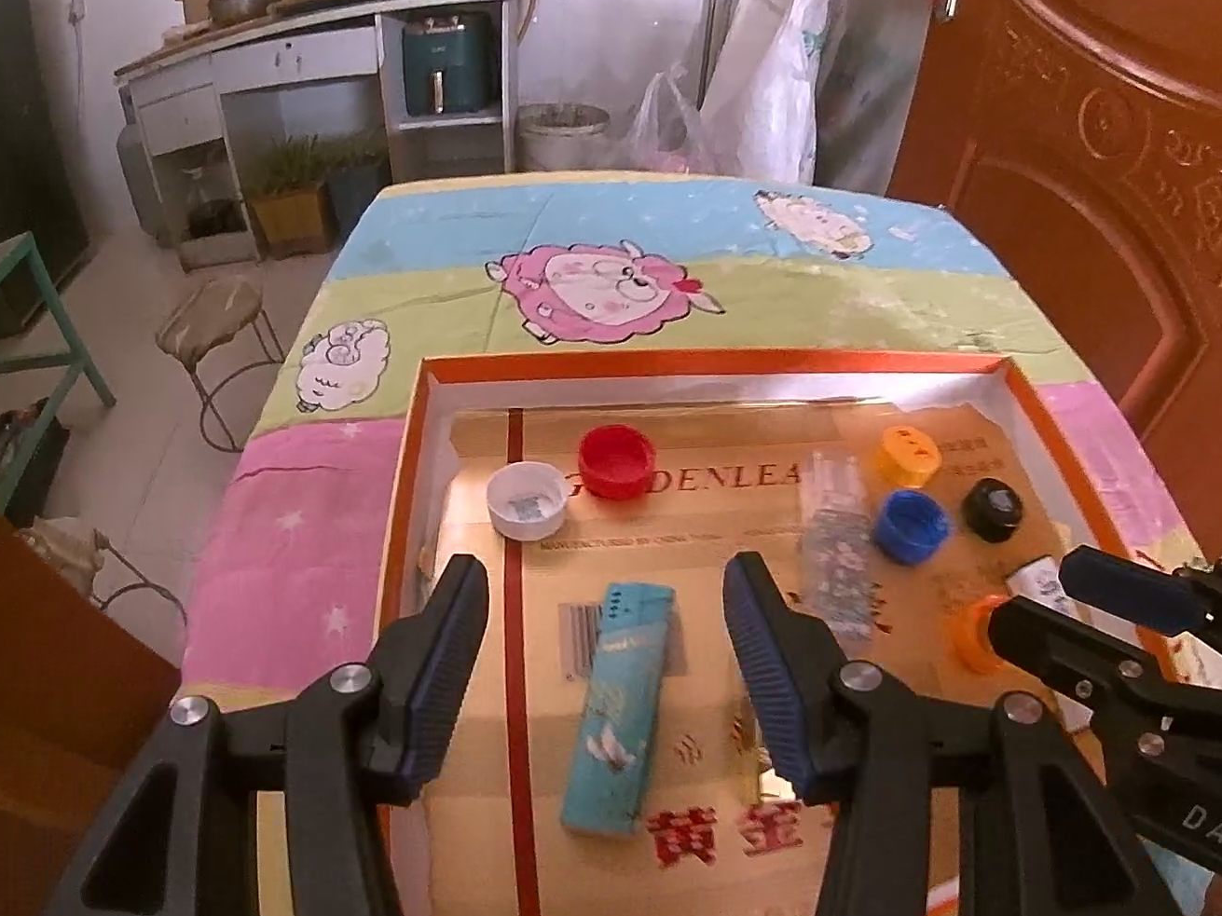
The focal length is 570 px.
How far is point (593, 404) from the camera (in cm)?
25.1
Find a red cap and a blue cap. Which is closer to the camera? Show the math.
Red cap: at (617, 458), depth ~ 22.8 cm
Blue cap: at (913, 526), depth ~ 20.3 cm
Depths: 20.3 < 22.8
Closer to the camera: blue cap
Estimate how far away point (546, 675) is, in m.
0.170
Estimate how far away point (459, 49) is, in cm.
125.4
